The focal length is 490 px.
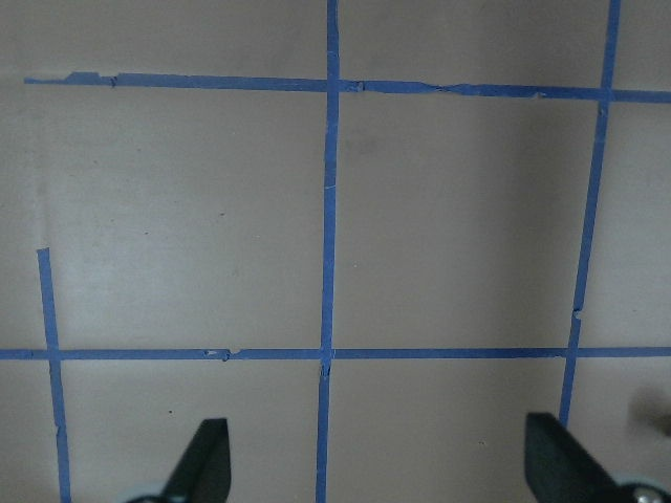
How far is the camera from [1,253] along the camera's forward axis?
420mm

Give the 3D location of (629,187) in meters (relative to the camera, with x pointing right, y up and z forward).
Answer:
(0.265, 0.059, 0.442)

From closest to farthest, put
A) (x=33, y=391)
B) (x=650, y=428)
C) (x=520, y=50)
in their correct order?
(x=520, y=50), (x=33, y=391), (x=650, y=428)

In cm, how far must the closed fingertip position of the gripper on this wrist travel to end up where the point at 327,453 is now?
34.9

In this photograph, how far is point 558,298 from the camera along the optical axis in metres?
0.46

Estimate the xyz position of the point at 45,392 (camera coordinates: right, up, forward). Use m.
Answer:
(-0.270, -0.130, 0.448)

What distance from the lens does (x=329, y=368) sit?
461 millimetres

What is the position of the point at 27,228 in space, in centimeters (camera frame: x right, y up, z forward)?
(-26.6, 1.9, 41.7)

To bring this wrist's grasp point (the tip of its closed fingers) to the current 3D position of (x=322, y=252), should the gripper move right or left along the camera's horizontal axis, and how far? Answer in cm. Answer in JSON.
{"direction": "left", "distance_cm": 2.6}

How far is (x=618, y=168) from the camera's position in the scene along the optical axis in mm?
438

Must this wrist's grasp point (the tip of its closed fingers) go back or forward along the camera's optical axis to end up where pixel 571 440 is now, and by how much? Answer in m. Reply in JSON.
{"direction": "back", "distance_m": 0.034}

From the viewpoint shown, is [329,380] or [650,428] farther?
[650,428]

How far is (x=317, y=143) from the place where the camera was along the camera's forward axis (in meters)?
0.42

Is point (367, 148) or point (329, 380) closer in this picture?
point (367, 148)

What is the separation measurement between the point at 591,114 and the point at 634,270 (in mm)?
153

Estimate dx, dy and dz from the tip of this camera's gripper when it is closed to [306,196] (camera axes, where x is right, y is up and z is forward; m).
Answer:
(-0.039, 0.106, 0.266)

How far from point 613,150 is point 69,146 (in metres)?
0.47

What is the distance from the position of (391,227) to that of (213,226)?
0.516 feet

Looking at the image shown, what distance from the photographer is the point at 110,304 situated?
435mm

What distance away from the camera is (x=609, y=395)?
1.592ft

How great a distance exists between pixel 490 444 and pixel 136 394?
1.138 feet

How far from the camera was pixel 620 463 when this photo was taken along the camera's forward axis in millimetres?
503

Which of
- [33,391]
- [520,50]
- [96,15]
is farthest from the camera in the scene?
[33,391]

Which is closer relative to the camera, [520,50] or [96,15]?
[96,15]

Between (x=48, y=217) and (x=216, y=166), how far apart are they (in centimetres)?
15.0

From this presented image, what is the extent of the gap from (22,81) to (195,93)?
0.455 ft

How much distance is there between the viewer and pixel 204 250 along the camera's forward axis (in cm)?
43.1
